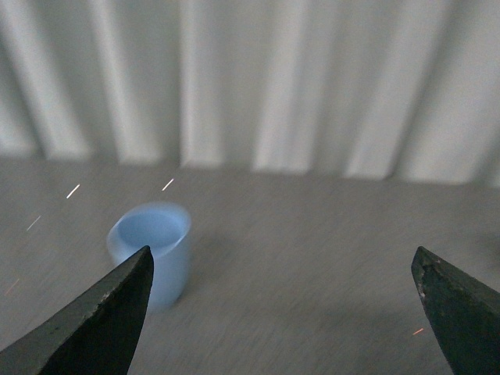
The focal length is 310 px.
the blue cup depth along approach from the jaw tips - 22.6 cm
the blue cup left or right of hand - left
